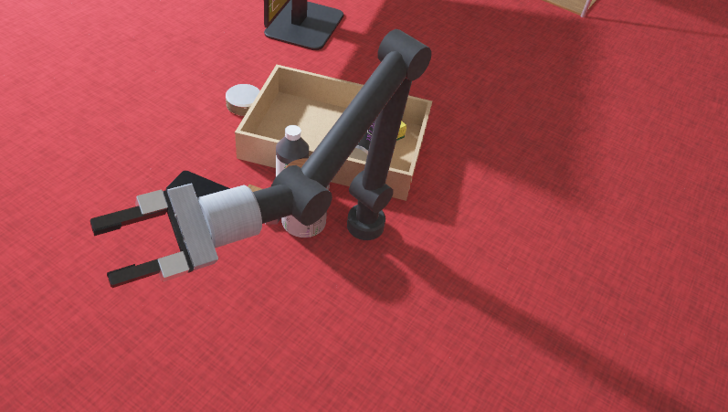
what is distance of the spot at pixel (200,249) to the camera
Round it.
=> Approximately 0.7 m.
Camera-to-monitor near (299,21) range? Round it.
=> Approximately 1.7 m.
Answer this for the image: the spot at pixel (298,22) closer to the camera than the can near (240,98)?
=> Nope.
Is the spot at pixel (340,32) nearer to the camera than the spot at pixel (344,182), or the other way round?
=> The spot at pixel (344,182).
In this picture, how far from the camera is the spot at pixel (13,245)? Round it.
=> Approximately 1.1 m.
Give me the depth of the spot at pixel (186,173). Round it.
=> Approximately 1.3 m.
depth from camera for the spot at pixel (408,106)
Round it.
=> Approximately 1.4 m.
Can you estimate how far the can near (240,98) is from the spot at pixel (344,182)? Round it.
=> Approximately 0.3 m.
